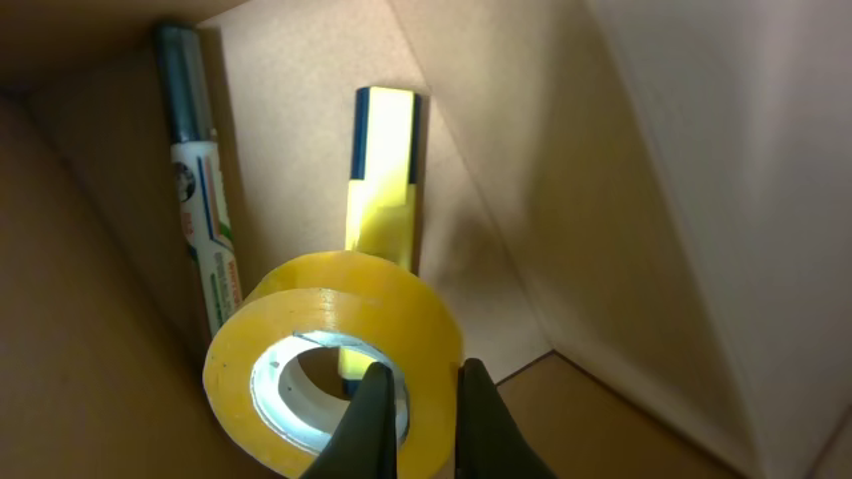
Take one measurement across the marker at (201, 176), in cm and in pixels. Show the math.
True size ≈ 1.4 cm
Endpoints: (176, 181), (219, 174)
Size in the image = √((219 - 176)² + (181 - 174)²) = 44 px
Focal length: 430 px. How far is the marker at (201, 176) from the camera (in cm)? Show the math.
Distance from the camera = focal length · true size / size in the image = 430 · 1.4 / 44 = 13.7 cm
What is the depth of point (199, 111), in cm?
14.4
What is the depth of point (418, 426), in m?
0.090
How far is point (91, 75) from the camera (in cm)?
14.6
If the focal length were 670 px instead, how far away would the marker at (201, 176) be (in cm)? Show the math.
Distance from the camera = focal length · true size / size in the image = 670 · 1.4 / 44 = 21.3 cm
